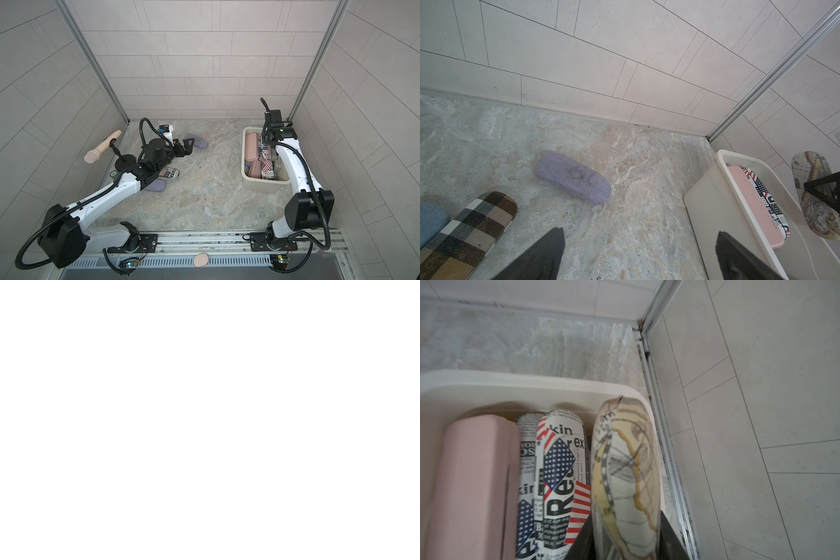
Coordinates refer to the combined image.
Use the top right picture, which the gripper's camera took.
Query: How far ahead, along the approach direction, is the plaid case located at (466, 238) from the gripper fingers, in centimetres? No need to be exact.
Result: It's 8 centimetres.
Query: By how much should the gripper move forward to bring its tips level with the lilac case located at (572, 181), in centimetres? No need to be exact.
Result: Estimated 20 centimetres.
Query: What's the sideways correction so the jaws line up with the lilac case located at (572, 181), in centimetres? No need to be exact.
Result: About 14 centimetres left, I think.
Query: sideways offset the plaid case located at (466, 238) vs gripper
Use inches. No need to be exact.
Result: 9 inches left, approximately.
